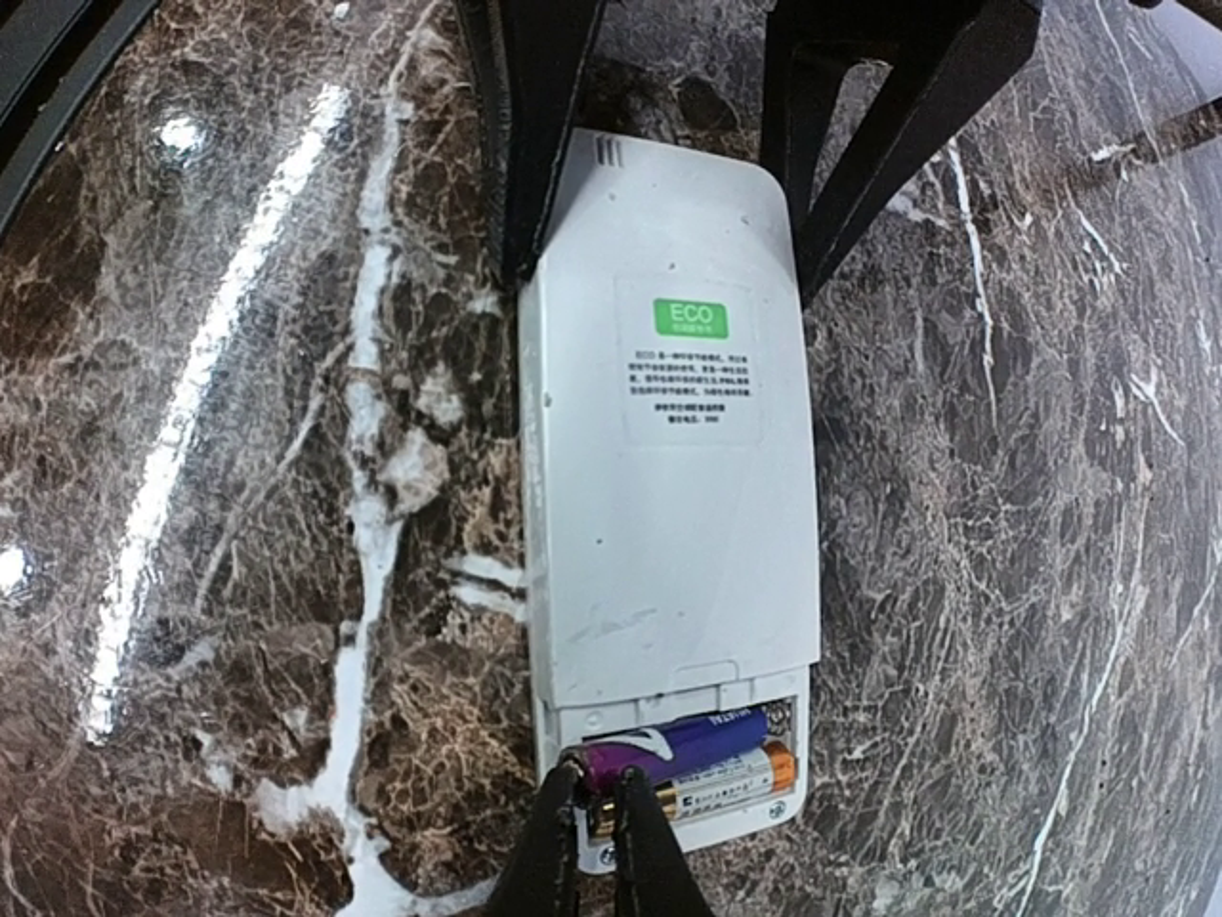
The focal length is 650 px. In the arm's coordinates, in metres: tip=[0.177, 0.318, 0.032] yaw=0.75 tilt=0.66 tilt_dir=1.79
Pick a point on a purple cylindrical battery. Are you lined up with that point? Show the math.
Purple cylindrical battery: at (673, 749)
Where the gripper would land if lowered straight down: (551, 748)
Offset right in the image ≈ 0.016 m
Offset up in the image ≈ 0.004 m
Image right, in the arm's axes = (cos(yaw), sin(yaw)) = (cos(0.75), sin(0.75)) = (0.732, 0.682)
Image up, in the arm's axes = (-sin(yaw), cos(yaw)) = (-0.682, 0.732)
Move = offset right · image right + offset up · image up = 0.016 · (0.732, 0.682) + 0.004 · (-0.682, 0.732) = (0.009, 0.014) m
Target = tip + move = (0.177, 0.318) + (0.009, 0.014) = (0.186, 0.332) m
Length of the move = √(0.009² + 0.014²) = 0.017 m
Lined up (within 0.02 m)? 0.017 < 0.02, so yes
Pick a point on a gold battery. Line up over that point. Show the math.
Gold battery: at (753, 774)
Where the gripper would land if lowered straight down: (551, 748)
Offset right in the image ≈ 0.036 m
Offset up in the image ≈ -0.006 m
Image right, in the arm's axes = (cos(yaw), sin(yaw)) = (cos(0.75), sin(0.75)) = (0.732, 0.682)
Image up, in the arm's axes = (-sin(yaw), cos(yaw)) = (-0.682, 0.732)
Move = offset right · image right + offset up · image up = 0.036 · (0.732, 0.682) + (-0.006) · (-0.682, 0.732) = (0.030, 0.020) m
Target = tip + move = (0.177, 0.318) + (0.030, 0.020) = (0.207, 0.338) m
Length of the move = √(0.030² + 0.020²) = 0.036 m
Lined up before the move (within 0.02 m)? 0.036 ≥ 0.02, so no
